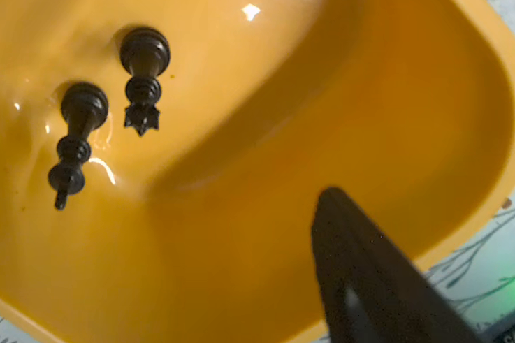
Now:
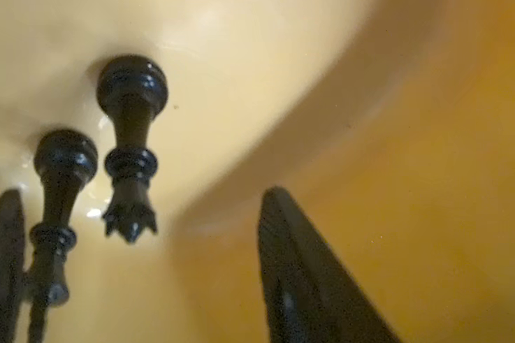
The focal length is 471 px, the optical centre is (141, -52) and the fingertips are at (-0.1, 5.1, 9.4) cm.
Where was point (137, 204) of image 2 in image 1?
[148, 106]
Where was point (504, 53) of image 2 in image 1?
[396, 61]
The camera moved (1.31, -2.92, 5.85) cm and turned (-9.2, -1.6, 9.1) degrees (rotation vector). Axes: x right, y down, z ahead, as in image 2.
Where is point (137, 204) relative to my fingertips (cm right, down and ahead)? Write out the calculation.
In image 1: (148, 106)
Lens distortion: small
Corrected for the turn = (148, 106) rotated by (9.2, 1.6, -9.1) degrees = (179, 22)
Disparity in y = 22 - 204 = -182 px
Pixels from centre = 22 - (-52) = 74 px
Depth = (focal length * move down - pixels from centre * move ahead) / disparity = (471 * (-2.92) - 74 * 5.85) / (-182) = (-1375.32 - 432.9) / (-182) = -1808.22 / (-182) = 9.9 cm
Right of the camera: about -0.1 cm
Down from the camera: about 5.1 cm
Offset = (right, down, depth) - fingertips = (-0.1, 5.1, 9.9) - (-0.1, 5.1, 9.4) = (0.0, 0.0, 0.5) cm
Is that point where the fingertips would close? yes
